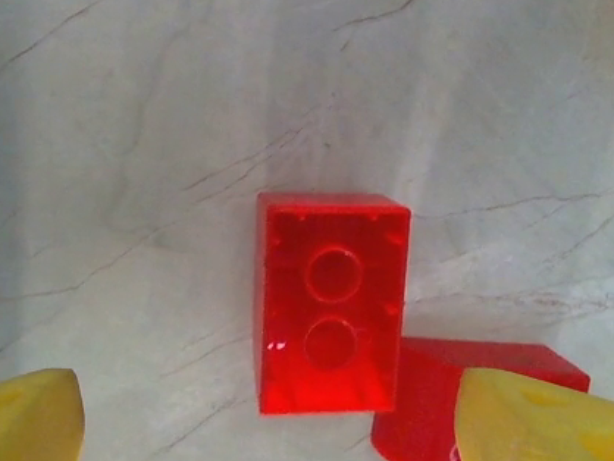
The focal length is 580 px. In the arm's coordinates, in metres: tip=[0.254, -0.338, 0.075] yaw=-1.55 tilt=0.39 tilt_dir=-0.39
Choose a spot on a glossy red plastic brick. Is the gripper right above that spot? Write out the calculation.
Glossy red plastic brick: pixel (331, 301)
Going straight down, the gripper lands at: (232, 299)
Error right in the picture ≈ 0.020 m
Error up in the picture ≈ 0.006 m
Picture right, in the arm's axes = (cos(yaw), sin(yaw)) = (cos(-1.55), sin(-1.55)) = (0.021, -1.000)
Picture up, in the arm's axes = (-sin(yaw), cos(yaw)) = (1.000, 0.021)
Move = error right × picture right + error up × picture up = 0.020 × (0.021, -1.000) + 0.006 × (1.000, 0.021) = (0.006, -0.020) m
New position = tip + move = (0.254, -0.338) + (0.006, -0.020) = (0.260, -0.358) m
Length of the move = √(0.006² + (-0.020)²) = 0.021 m
Lined up (within 0.02 m)? 0.021 ≥ 0.02, so no
